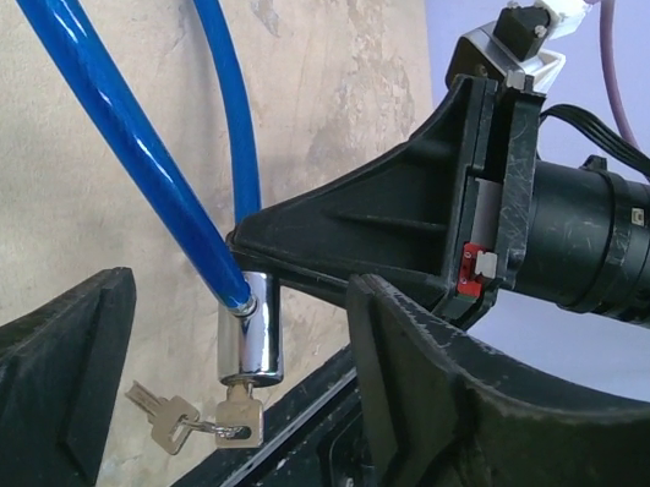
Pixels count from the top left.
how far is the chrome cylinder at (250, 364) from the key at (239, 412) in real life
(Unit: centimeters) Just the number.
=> 1.8
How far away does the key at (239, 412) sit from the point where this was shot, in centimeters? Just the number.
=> 18.9
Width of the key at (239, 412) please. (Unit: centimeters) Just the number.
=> 1.7
